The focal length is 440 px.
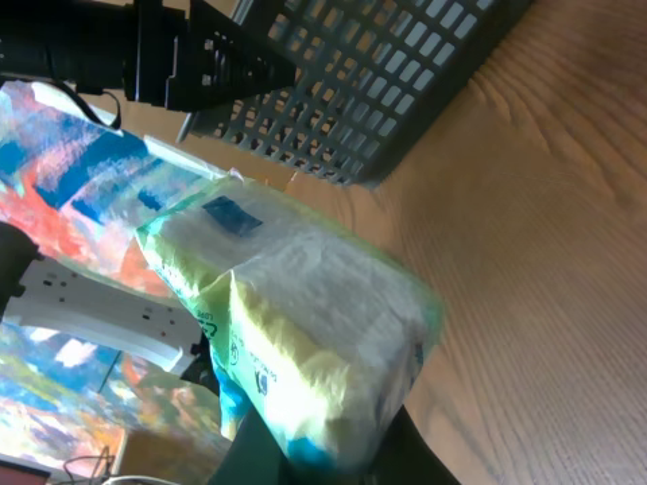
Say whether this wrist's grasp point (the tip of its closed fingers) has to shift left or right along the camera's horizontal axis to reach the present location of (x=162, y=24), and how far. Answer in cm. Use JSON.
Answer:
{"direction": "left", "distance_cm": 9.5}

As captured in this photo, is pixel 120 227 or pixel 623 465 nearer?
pixel 623 465

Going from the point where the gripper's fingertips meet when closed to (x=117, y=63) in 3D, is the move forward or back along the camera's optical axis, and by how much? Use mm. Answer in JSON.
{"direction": "forward", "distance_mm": 181}

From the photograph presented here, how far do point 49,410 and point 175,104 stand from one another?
1655mm

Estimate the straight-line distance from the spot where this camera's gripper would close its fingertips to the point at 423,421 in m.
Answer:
0.332

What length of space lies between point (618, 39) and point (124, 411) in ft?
5.624

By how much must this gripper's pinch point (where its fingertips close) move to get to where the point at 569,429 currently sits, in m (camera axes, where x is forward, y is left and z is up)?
(0.187, -0.160, -0.085)

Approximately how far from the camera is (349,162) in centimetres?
59.4

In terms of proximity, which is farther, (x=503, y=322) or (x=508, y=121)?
(x=508, y=121)

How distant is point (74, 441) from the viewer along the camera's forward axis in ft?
5.341

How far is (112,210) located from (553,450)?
3.408 ft

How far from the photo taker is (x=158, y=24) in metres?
0.259

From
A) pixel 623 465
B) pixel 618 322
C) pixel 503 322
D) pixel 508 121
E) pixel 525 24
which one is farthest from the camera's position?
pixel 525 24

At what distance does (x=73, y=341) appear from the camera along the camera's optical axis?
131.4 centimetres

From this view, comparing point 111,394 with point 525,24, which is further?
point 111,394

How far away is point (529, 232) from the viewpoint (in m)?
0.373

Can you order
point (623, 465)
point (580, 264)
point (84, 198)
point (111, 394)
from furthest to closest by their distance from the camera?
point (111, 394)
point (84, 198)
point (580, 264)
point (623, 465)

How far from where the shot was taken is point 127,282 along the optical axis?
1.192 metres

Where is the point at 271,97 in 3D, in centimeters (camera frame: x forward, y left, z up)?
(51.0, 6.1, 17.0)

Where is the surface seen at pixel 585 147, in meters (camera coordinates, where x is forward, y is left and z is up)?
(0.356, -0.212, 0.077)

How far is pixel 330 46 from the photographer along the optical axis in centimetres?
47.9

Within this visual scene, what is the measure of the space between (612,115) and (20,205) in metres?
1.160

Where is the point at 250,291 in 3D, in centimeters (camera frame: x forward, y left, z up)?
(7.7, 1.3, -0.9)

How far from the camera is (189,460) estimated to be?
1.666m

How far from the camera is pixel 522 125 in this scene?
1.409ft

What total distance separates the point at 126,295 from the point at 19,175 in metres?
0.710

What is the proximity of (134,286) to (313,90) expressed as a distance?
2.997 feet
